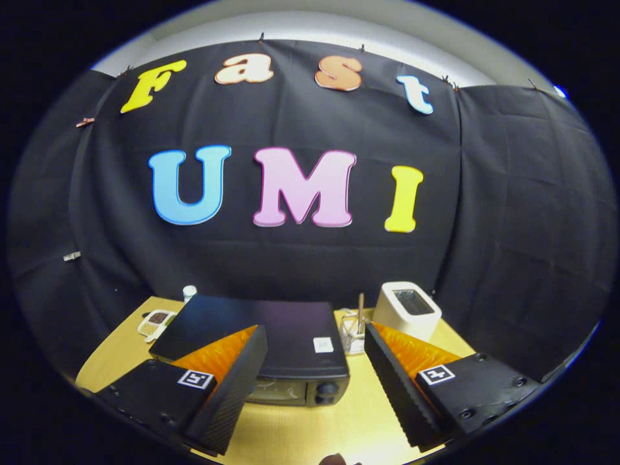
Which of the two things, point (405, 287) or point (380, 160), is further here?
point (380, 160)

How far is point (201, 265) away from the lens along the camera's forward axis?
744 mm

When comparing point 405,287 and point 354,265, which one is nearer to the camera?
point 405,287

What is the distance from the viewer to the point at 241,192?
0.718 metres

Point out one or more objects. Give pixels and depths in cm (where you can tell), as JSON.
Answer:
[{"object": "wooden stick", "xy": [361, 307], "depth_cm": 57.5}, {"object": "knobs", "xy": [325, 389]}, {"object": "white pop-up toaster", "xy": [407, 310]}, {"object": "black toaster oven", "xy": [272, 339]}, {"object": "small white bottle", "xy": [189, 292]}, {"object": "wooden table", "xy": [298, 426]}]

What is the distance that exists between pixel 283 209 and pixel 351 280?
0.442m

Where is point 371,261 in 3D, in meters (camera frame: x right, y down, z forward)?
(0.259, 0.139, 0.866)

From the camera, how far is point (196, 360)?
0.274 ft

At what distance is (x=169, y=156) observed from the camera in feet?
2.059

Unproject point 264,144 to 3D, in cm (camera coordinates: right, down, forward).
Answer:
(-16.5, -36.3, 69.3)

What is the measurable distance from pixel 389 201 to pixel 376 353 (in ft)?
2.655

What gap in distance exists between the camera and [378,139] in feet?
2.494

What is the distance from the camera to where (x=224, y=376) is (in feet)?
0.234

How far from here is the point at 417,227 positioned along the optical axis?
0.879 m

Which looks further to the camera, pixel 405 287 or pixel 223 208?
pixel 223 208

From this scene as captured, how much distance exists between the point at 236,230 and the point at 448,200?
3.244ft

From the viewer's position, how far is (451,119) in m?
0.800

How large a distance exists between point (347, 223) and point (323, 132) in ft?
1.367
